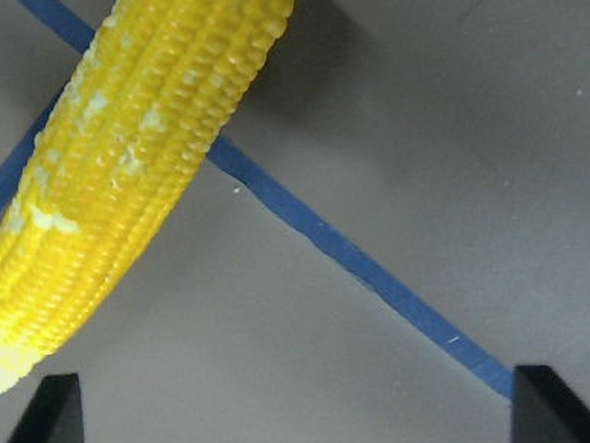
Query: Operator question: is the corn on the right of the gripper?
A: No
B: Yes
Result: A
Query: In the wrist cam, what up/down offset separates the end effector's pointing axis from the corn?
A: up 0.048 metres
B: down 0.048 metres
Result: A
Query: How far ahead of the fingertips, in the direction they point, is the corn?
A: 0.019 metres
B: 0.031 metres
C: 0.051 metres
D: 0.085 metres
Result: C
